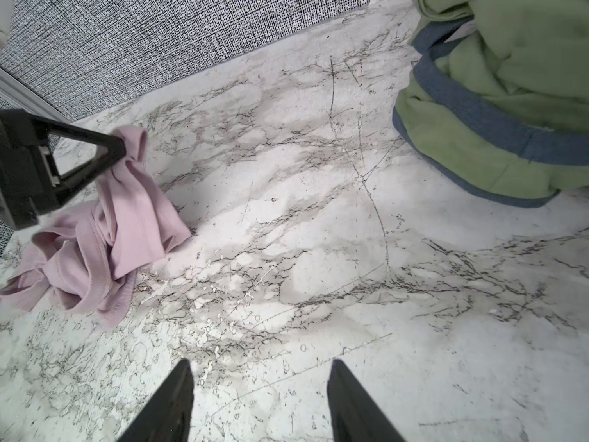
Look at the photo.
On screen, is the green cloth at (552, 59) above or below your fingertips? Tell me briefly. In the 2D image, the green cloth at (552, 59) is above the fingertips.
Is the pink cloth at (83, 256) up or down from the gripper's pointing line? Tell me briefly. It's down.
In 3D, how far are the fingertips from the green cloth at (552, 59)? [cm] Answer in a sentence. Measured at the fingertips, my distance to the green cloth at (552, 59) is 22.1 cm.
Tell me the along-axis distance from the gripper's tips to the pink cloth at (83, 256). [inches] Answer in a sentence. The along-axis distance from the fingertips to the pink cloth at (83, 256) works out to 7.1 in.
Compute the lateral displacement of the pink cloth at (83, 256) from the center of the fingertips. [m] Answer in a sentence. Measured sideways from the fingers, the position of the pink cloth at (83, 256) is 0.191 m to the left.
